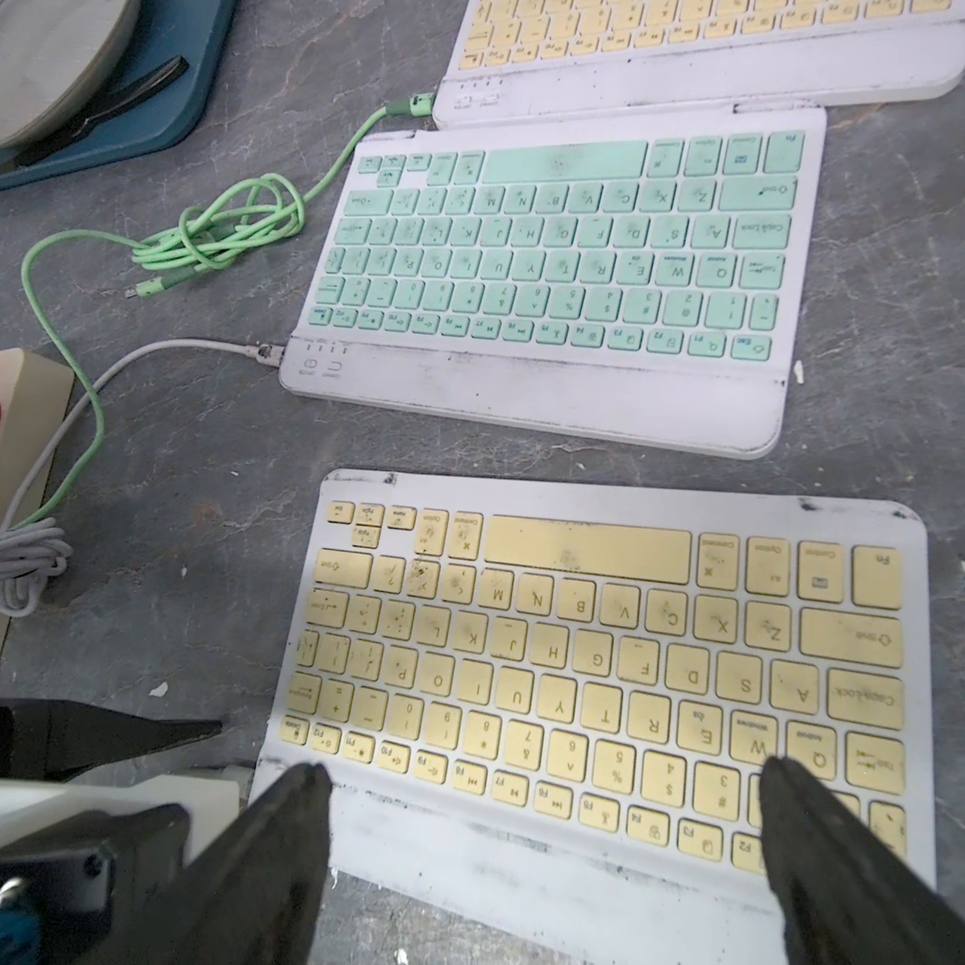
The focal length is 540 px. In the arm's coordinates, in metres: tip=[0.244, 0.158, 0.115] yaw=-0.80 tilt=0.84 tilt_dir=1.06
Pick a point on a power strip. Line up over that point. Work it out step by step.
Power strip: at (17, 400)
Going straight down, the gripper lands at: (638, 735)
Offset right in the image ≈ -0.357 m
Offset up in the image ≈ 0.162 m
Image right, in the arm's axes = (cos(yaw), sin(yaw)) = (cos(-0.80), sin(-0.80)) = (0.697, -0.717)
Image up, in the arm's axes = (-sin(yaw), cos(yaw)) = (0.717, 0.697)
Move = offset right × image right + offset up × image up = -0.357 × (0.697, -0.717) + 0.162 × (0.717, 0.697) = (-0.133, 0.369) m
Goal = tip + move = (0.244, 0.158) + (-0.133, 0.369) = (0.111, 0.527) m
Distance to move = √((-0.133)² + 0.369²) = 0.392 m
Lined up before the move (within 0.02 m)? 0.392 ≥ 0.02, so no
